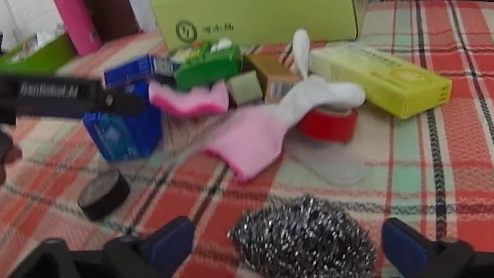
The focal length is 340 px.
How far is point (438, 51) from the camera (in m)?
0.331
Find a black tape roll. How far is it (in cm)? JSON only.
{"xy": [108, 189], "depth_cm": 23.3}
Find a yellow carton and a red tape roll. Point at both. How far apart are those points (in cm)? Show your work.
Yellow carton: pixel (399, 86), depth ≈ 24.1 cm
Red tape roll: pixel (321, 124), depth ≈ 23.6 cm
Difference across the image ≈ 6.7 cm
Depth difference = 24.1 - 23.6 = 0.5 cm
Straight-line distance = sqrt(difference across the image^2 + depth difference^2) = sqrt(6.7^2 + 0.5^2) = 6.7 cm
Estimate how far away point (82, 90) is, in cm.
16.9
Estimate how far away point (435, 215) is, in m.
0.185
